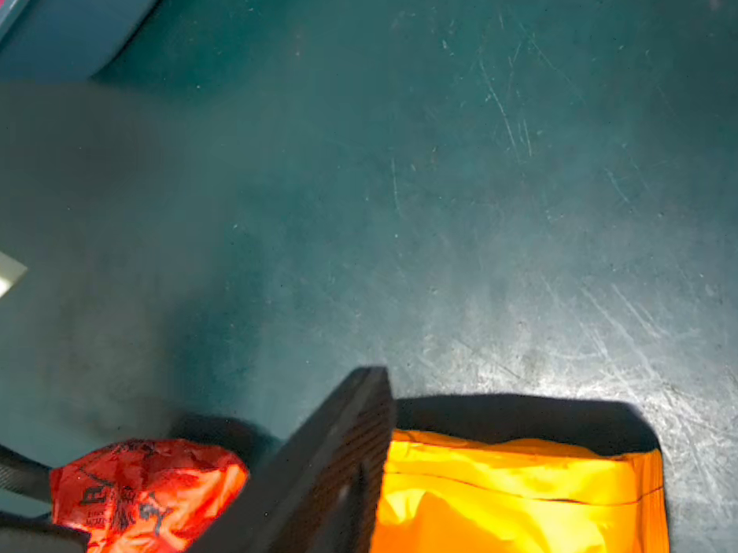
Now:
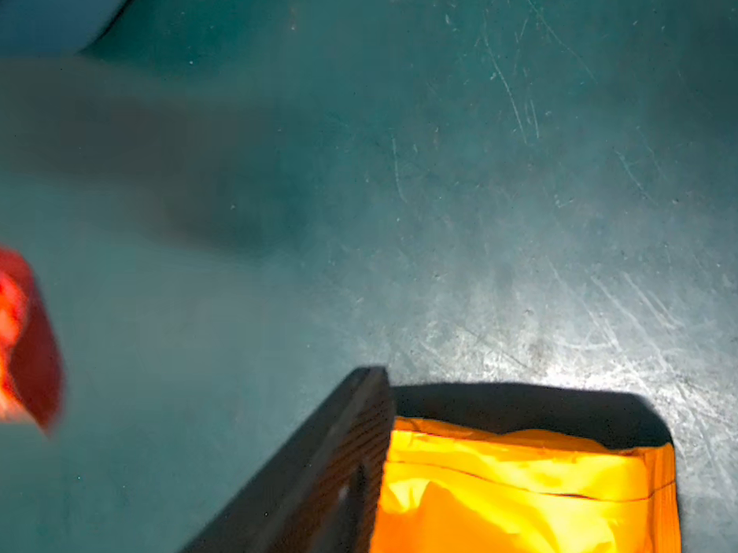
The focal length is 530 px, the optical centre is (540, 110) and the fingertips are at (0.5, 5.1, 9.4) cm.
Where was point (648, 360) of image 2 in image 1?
[636, 369]
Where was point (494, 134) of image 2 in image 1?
[489, 152]
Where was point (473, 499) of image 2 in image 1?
[467, 507]
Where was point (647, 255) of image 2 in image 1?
[635, 267]
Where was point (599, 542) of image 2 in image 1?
[589, 545]
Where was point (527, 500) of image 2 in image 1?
[520, 506]
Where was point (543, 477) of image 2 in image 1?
[535, 483]
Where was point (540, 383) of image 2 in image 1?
[532, 394]
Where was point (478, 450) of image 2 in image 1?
[473, 458]
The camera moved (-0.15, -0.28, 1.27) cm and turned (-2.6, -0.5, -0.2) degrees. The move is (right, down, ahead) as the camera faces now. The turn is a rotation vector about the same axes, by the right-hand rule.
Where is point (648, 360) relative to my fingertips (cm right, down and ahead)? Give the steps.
Same point in image 1: (636, 369)
Lens distortion: small, but non-square pixels can throw off triangulation
Depth by eye ≈ 20.5 cm
Right of the camera ≈ 4.2 cm
Down from the camera ≈ 9.0 cm
Offset = (right, down, depth) - fingertips = (4.2, 9.0, 20.5) - (0.5, 5.1, 9.4) = (3.7, 3.9, 11.1) cm
Would the fingertips close on that exact spot? no
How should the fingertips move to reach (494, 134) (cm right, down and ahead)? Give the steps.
Same point in image 1: (489, 152)
Lens distortion: small
Without the rotation = (489, 152) rotated by (2.6, 0.5, 0.2) degrees = (494, 128)
Shift in y = 128 - 134 = -6 px, too small to triangulate
Depth by eye ≈ 22.6 cm
Right of the camera = (x - centre x) · depth / focal length = (494 - 540) · 22.6 / 530 = -2.0 cm
Down from the camera = (y - centre y) · depth / focal length = (134 - 110) · 22.6 / 530 = 1.0 cm
Offset = (right, down, depth) - fingertips = (-2.0, 1.0, 22.6) - (0.5, 5.1, 9.4) = (-2.5, -4.1, 13.2) cm
Would the fingertips close on that exact spot? no
